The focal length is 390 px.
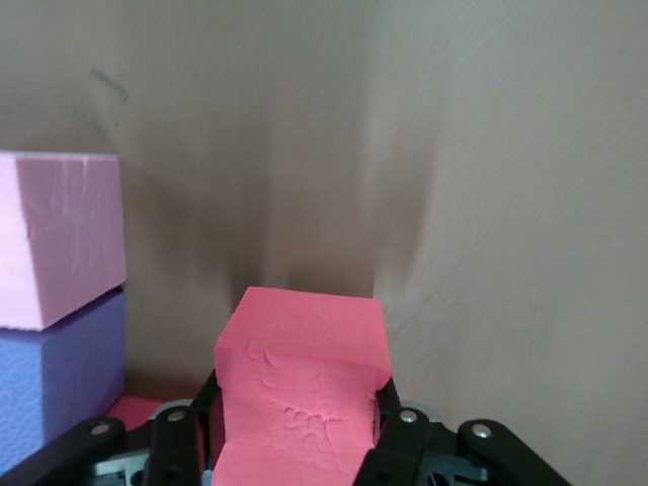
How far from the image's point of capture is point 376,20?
0.17 metres

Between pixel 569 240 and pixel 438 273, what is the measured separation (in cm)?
6.3

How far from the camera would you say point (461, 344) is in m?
0.20

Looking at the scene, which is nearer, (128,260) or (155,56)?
(155,56)

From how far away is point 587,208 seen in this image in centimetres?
18.1

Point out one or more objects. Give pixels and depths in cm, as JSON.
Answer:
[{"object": "red cube", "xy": [301, 391], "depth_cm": 13.3}]

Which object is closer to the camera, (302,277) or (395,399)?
(395,399)

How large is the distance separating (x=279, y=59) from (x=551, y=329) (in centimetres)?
18.3

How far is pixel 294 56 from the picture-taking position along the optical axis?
0.17m

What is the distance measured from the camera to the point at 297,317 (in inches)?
5.96

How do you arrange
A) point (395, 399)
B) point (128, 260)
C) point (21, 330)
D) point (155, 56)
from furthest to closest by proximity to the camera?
point (128, 260) > point (155, 56) > point (21, 330) > point (395, 399)

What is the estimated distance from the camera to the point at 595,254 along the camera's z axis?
0.608 feet

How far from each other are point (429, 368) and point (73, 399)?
168mm

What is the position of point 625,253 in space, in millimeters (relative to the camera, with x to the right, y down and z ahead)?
(141, 3, 185)

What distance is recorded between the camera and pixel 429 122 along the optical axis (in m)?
0.17

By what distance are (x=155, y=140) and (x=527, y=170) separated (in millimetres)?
172

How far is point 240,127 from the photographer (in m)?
0.18

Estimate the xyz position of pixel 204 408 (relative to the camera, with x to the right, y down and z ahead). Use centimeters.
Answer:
(-3.9, 5.1, 12.3)
